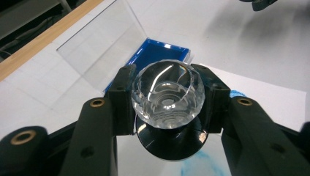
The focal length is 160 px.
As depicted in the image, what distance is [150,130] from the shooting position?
3.93 inches

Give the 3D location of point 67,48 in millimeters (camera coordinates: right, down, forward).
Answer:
(-110, -51, 200)

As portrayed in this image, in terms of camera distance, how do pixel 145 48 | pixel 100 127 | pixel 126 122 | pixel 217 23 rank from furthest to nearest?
pixel 217 23 > pixel 145 48 > pixel 126 122 > pixel 100 127

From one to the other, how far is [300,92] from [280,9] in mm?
209

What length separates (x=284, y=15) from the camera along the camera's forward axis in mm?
311

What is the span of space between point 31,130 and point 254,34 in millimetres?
345

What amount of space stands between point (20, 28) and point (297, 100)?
1849 mm

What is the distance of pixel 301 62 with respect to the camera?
0.791 ft

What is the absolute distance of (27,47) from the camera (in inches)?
15.66

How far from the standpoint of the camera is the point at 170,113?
0.085m

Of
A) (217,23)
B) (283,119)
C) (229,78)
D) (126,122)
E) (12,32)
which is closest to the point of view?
(126,122)

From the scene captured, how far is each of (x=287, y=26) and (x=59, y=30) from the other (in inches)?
20.36

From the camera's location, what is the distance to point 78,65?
217 millimetres

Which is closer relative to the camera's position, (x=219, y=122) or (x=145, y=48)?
(x=219, y=122)

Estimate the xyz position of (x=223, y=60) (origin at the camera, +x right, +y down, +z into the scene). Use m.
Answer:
(0.116, -0.046, 0.264)

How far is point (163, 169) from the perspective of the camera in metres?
0.182

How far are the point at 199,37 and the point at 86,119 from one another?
287mm

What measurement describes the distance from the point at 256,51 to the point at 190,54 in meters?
0.110

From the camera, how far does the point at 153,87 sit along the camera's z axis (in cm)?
9.4

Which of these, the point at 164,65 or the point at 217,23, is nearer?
the point at 164,65

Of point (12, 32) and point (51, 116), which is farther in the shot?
point (12, 32)

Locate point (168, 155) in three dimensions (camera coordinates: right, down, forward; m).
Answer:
(0.008, 0.041, 0.095)

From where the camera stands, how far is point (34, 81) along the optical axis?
0.969ft
